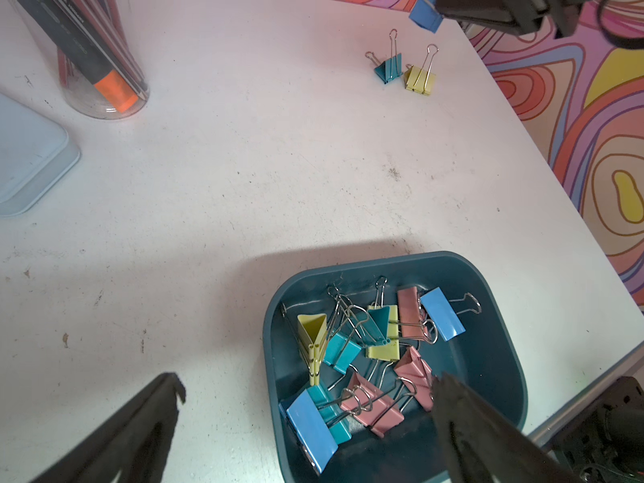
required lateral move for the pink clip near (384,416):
right
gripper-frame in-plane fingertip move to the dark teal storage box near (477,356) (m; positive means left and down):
(-0.192, 0.156)
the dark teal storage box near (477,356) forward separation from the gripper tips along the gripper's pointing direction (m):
0.148
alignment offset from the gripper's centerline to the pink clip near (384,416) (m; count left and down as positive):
(-0.075, 0.164)
